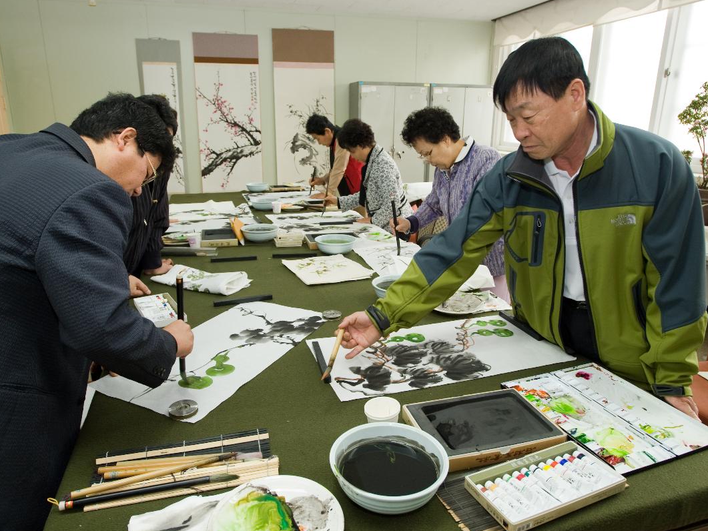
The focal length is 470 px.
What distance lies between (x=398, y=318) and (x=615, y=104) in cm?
549

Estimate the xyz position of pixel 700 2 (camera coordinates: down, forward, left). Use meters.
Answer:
(-2.37, 4.46, -3.11)

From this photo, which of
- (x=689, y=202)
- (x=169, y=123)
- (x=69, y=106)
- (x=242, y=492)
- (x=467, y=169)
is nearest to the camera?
(x=242, y=492)

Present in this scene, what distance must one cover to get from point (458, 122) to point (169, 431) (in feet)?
20.9

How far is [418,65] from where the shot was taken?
22.3 ft

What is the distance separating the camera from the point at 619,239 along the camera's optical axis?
118 cm

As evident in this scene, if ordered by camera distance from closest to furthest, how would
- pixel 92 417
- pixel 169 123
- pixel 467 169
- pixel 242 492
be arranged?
pixel 242 492 < pixel 92 417 < pixel 169 123 < pixel 467 169

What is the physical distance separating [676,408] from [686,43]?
4973 millimetres

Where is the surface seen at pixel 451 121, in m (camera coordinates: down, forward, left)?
(-0.79, 2.63, -0.53)

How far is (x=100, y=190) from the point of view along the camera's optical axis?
2.73 feet

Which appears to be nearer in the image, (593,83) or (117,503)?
(117,503)

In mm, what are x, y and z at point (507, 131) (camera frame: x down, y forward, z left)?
(-2007, 7195, -2278)

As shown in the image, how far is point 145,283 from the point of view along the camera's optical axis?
6.20ft

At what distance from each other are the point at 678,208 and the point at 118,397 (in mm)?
1355

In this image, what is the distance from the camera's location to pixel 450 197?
2728 mm

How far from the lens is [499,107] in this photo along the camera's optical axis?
4.30 ft

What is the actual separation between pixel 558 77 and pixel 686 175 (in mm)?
377

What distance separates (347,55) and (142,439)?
6.40 meters

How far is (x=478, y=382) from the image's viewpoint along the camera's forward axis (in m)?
1.11

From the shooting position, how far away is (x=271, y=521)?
2.25 feet

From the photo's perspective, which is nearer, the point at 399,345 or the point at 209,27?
the point at 399,345

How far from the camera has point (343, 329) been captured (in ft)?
3.92

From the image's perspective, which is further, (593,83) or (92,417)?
(593,83)
